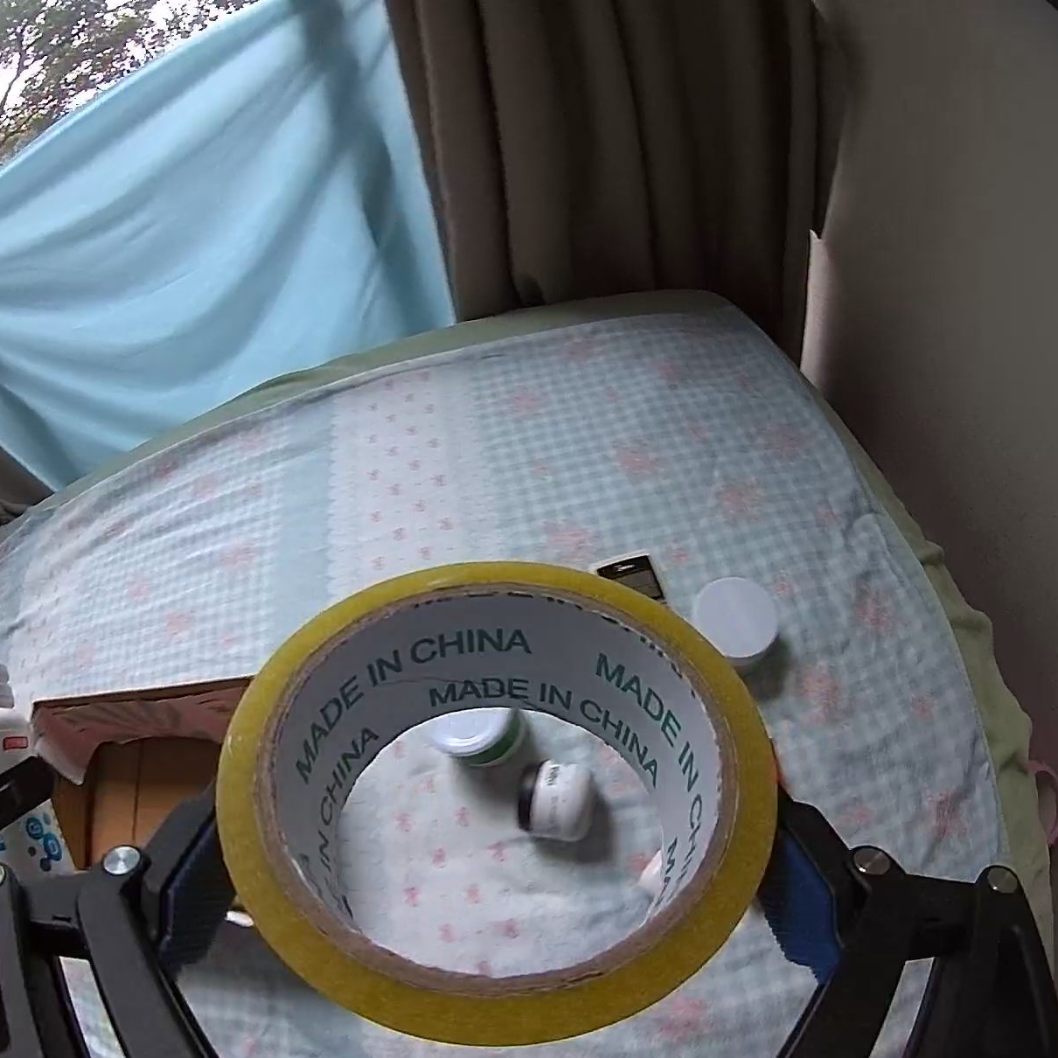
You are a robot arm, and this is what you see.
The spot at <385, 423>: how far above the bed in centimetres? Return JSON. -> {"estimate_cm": 0.0}
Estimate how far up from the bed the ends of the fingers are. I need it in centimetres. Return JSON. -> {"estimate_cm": 27.1}
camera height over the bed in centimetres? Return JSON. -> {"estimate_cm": 39.9}
